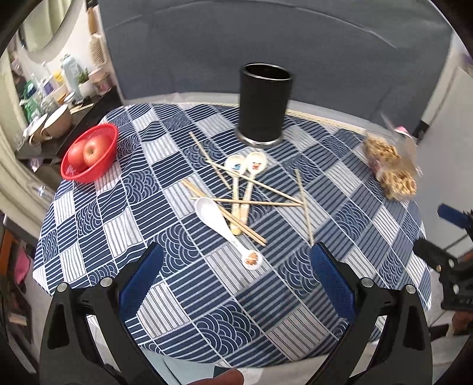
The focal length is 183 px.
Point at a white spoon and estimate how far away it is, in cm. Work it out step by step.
Position in the image: (219, 222)
Edge pixels: (196, 199), (259, 266)
Size in pixels = √((259 - 196)² + (266 - 199)²) = 92 px
Real size ≈ 14.2 cm
Distance = focal length × real size / size in pixels = 183 × 14.2 / 92 = 28.2 cm
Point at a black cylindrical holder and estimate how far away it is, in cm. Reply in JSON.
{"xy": [264, 105], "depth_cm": 30.8}
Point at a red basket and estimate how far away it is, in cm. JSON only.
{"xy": [88, 154], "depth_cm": 28.8}
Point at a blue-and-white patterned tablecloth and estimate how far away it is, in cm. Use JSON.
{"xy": [206, 296], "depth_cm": 23.0}
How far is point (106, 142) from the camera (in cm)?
31.2
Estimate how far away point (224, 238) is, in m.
0.280
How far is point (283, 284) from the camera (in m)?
0.241
